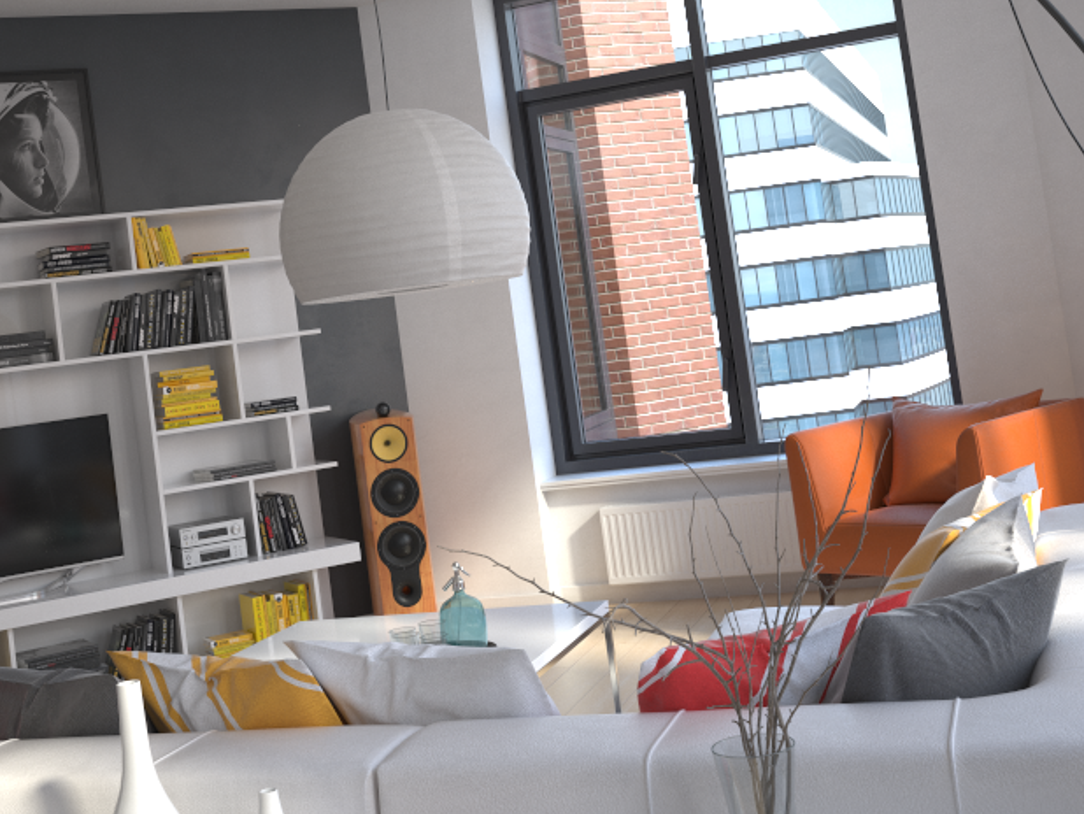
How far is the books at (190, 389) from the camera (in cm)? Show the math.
Edges: (155, 393), (218, 387)
Real size ≈ 28.1 cm
Apparent size = √((218 - 155)² + (393 - 387)²) = 63 px
Focal length ≈ 1560 px
Depth = focal length · real size / apparent size = 1560 · 28.1 / 63 = 695.8 cm
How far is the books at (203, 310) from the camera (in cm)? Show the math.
Edges: (200, 269), (210, 341)
Real size ≈ 32.4 cm
Apparent size = √((210 - 200)² + (341 - 269)²) = 73 px
Depth = focal length · real size / apparent size = 1560 · 32.4 / 73 = 692.4 cm
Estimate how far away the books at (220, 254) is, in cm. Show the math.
Edges: (183, 259), (249, 252)
Real size ≈ 29.8 cm
Apparent size = √((249 - 183)² + (259 - 252)²) = 66 px
Depth = focal length · real size / apparent size = 1560 · 29.8 / 66 = 704.4 cm
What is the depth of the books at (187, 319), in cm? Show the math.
Edges: (185, 288), (188, 344)
Real size ≈ 25.0 cm
Apparent size = √((188 - 185)² + (344 - 288)²) = 56 px
Depth = focal length · real size / apparent size = 1560 · 25.0 / 56 = 696.4 cm
